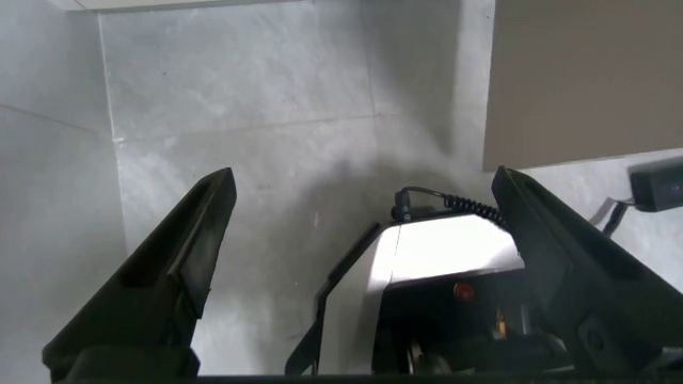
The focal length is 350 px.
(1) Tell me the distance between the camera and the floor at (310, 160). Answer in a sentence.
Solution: Measured from the camera, the floor at (310, 160) is 74.6cm away.
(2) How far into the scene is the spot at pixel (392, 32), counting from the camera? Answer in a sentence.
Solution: The depth of the spot at pixel (392, 32) is 74.4cm.
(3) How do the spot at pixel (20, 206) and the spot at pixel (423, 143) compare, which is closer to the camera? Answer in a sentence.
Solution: Of the spot at pixel (20, 206) and the spot at pixel (423, 143), the shallower in depth is the spot at pixel (20, 206).
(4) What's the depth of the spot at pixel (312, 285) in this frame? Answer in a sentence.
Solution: The depth of the spot at pixel (312, 285) is 76.7cm.
